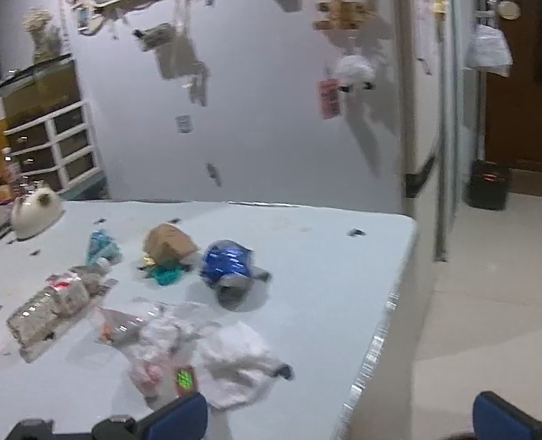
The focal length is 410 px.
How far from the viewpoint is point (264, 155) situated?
1203 mm

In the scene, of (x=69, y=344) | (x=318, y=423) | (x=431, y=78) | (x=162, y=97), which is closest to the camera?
(x=318, y=423)

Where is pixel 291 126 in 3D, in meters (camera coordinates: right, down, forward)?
(0.051, -0.260, 1.119)

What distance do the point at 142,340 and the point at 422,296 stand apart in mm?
1209

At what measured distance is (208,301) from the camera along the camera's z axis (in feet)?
2.058

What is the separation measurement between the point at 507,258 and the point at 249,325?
1.739 meters

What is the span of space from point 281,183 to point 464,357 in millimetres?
903

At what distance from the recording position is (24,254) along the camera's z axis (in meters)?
0.973

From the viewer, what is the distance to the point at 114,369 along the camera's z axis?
52.4cm

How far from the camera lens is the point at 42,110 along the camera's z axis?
1.293 metres

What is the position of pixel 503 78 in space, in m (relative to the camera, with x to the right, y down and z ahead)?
(1.583, -1.093, 2.481)

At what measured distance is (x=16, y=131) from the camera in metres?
1.353

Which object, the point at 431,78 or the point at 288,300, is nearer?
the point at 288,300

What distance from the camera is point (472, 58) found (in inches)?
82.78

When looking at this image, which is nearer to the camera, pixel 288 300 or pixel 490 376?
pixel 288 300

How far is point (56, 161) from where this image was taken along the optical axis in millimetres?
1353

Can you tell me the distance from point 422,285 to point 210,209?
881 mm

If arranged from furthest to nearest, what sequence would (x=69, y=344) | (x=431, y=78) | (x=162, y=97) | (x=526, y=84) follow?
(x=526, y=84), (x=162, y=97), (x=431, y=78), (x=69, y=344)

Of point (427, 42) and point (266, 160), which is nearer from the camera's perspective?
point (427, 42)

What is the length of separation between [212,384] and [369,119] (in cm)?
77.7

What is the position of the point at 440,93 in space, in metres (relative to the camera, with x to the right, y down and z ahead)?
(0.578, -0.472, 1.330)

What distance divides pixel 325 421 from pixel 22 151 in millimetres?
1517

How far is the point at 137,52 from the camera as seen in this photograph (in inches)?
48.88
